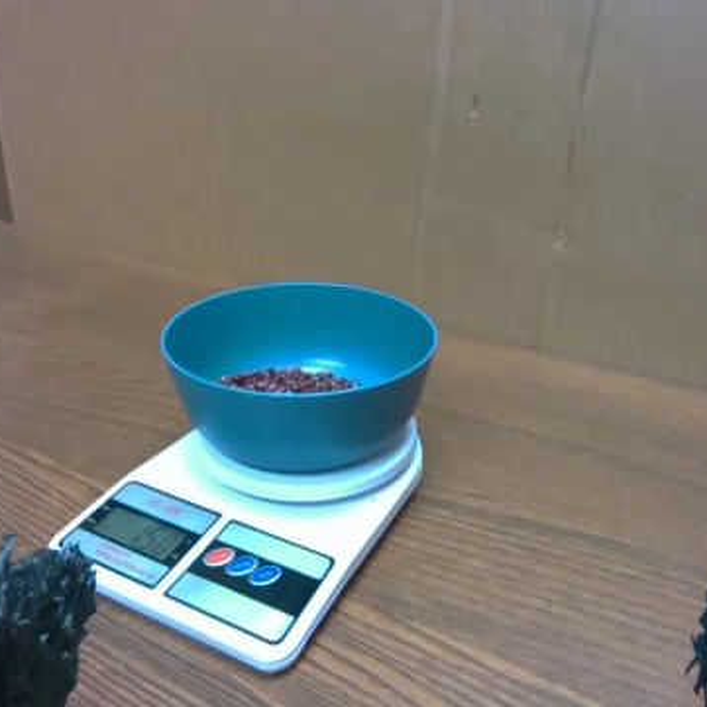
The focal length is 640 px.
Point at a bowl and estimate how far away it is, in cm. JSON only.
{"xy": [346, 330], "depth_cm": 47.1}
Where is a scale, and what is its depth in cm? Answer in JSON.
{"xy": [224, 543], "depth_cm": 33.9}
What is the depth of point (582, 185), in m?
0.579
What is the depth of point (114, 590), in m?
0.314
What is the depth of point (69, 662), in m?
0.090
